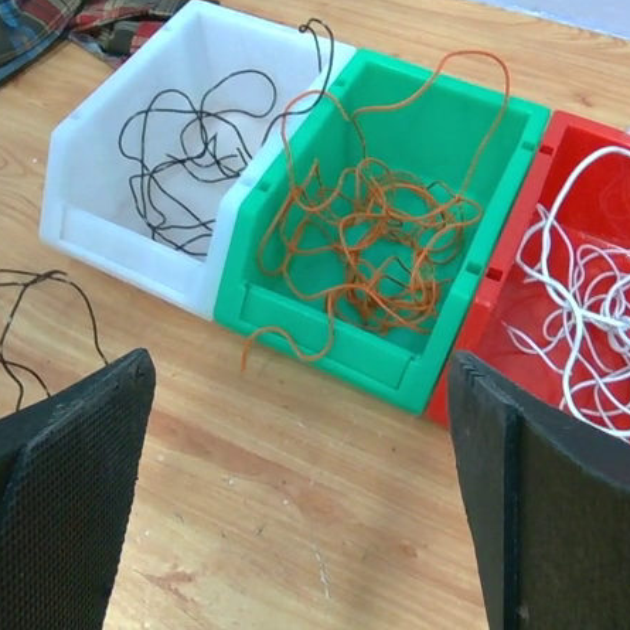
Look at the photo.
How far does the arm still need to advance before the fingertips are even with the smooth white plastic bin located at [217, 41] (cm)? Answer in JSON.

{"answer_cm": 30}

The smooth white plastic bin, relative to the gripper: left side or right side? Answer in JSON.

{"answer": "left"}

